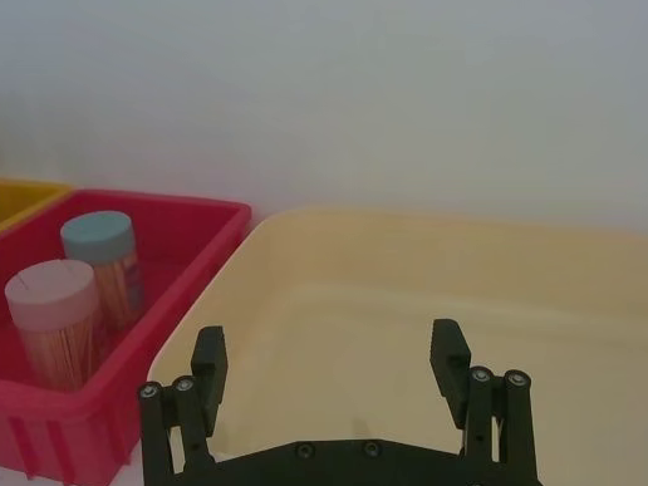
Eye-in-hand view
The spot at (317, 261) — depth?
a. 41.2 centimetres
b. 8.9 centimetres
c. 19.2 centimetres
a
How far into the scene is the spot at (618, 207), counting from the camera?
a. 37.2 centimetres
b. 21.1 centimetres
a
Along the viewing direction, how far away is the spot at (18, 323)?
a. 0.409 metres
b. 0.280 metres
b
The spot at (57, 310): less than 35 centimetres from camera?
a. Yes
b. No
a
